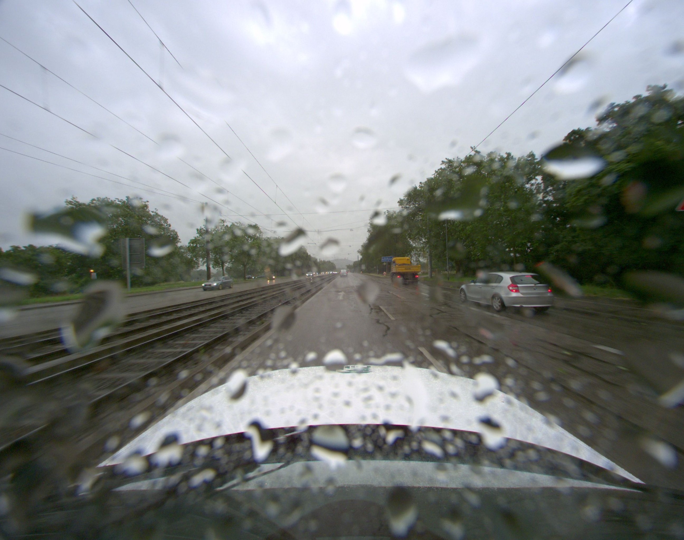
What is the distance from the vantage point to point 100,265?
129 feet

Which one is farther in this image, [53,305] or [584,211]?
[53,305]

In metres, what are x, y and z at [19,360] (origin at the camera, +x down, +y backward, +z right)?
(1.94, -5.46, -6.99)

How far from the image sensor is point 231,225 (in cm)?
5539

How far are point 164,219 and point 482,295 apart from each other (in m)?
58.0

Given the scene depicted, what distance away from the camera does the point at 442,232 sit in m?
34.4

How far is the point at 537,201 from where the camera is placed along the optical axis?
19208mm

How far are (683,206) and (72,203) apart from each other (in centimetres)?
6252

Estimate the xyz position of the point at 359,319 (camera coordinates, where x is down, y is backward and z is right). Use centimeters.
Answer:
(157, -797, 39)

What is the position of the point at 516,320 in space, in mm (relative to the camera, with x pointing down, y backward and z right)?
(1570, -7867, 5206)

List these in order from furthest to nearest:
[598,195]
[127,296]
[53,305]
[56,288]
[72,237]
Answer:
[72,237] > [56,288] > [127,296] > [53,305] > [598,195]

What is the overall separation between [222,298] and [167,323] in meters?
8.51

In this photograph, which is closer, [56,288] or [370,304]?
[370,304]

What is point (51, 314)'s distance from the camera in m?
12.4

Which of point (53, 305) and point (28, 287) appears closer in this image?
point (53, 305)

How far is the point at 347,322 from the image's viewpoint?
298 inches

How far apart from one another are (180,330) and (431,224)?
33.0 m

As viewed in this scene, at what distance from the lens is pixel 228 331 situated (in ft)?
25.1

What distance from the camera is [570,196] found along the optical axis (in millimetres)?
11022

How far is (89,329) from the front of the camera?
8.19 metres

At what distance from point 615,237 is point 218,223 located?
53.9 meters

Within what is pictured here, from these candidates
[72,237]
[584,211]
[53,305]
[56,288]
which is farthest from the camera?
[72,237]

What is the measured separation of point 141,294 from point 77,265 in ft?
86.0
